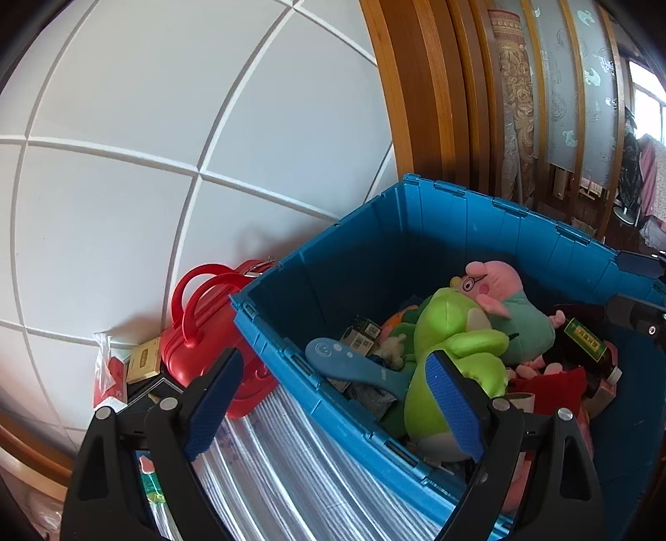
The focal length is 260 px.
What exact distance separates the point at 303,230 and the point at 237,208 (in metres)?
0.174

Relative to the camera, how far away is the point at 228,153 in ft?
1.371

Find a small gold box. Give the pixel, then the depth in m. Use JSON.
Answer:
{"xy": [144, 360], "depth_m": 0.426}

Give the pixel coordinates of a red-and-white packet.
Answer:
(108, 375)

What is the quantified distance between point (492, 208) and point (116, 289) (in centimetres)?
73.4

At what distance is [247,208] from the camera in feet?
1.638

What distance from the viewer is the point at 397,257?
532mm

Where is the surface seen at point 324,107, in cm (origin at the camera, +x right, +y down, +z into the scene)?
(-1.8, -38.3, 46.7)

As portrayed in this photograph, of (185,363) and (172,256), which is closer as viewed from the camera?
(185,363)

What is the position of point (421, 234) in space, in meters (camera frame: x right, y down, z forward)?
(0.187, -0.099, 0.509)

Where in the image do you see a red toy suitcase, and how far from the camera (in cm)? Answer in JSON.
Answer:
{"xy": [208, 329], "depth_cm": 39.1}

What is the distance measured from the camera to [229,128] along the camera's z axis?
0.393 metres

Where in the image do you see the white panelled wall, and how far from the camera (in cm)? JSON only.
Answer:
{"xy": [167, 167], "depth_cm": 36.2}

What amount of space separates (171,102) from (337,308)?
498 millimetres

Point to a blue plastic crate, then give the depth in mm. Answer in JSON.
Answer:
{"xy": [354, 266], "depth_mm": 454}

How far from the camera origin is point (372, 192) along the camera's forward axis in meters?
0.662

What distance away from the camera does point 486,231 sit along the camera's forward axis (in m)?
0.386

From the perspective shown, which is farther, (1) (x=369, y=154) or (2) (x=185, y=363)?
(1) (x=369, y=154)

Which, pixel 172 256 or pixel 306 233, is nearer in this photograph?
pixel 172 256

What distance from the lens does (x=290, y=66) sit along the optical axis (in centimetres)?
37.8

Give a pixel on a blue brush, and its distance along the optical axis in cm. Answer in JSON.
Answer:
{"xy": [354, 366], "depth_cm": 26.8}

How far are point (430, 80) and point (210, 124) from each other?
49.8 centimetres

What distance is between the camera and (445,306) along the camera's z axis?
0.871 feet
